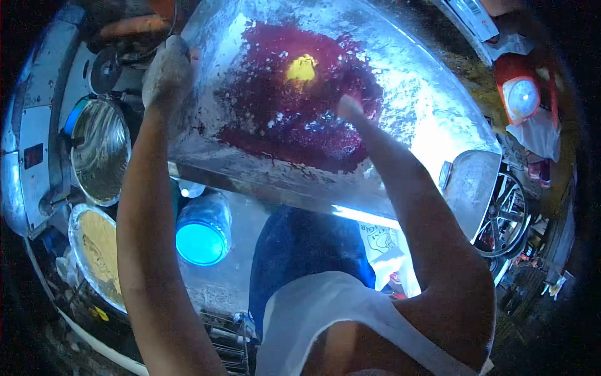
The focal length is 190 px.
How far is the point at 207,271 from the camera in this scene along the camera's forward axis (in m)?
1.25

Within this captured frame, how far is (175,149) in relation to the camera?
0.34m

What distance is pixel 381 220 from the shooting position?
1.216 feet

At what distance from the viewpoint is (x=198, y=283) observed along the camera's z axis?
4.128 ft

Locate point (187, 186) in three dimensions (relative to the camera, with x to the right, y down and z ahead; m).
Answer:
(-0.509, -0.025, 0.833)

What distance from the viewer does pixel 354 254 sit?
1.631ft

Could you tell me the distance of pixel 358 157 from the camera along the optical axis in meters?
0.60

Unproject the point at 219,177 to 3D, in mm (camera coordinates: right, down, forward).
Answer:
(-125, -23, 313)

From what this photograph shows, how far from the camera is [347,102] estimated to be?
0.51 meters

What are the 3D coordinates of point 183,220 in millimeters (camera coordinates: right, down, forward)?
(-533, 146, 832)

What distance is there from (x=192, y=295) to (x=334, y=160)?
5.029 ft

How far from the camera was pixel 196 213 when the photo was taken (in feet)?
2.86

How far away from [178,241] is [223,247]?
9.43 inches

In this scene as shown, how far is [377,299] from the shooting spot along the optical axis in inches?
8.35

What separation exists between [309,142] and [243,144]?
0.19 metres

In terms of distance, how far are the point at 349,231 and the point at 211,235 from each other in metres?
0.67
